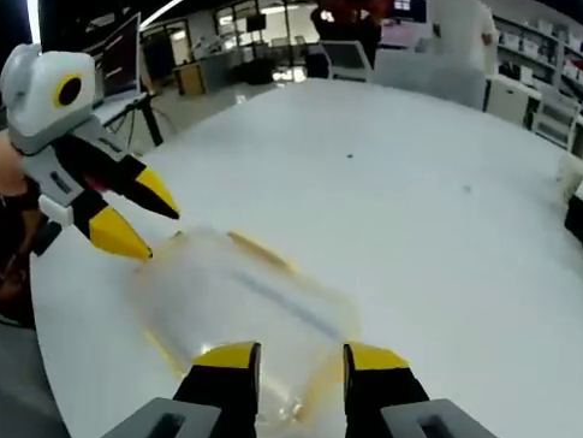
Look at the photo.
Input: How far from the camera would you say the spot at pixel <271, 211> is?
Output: 0.346 m
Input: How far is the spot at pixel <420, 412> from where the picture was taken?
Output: 0.049 m
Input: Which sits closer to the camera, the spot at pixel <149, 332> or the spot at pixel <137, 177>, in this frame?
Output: the spot at pixel <137, 177>
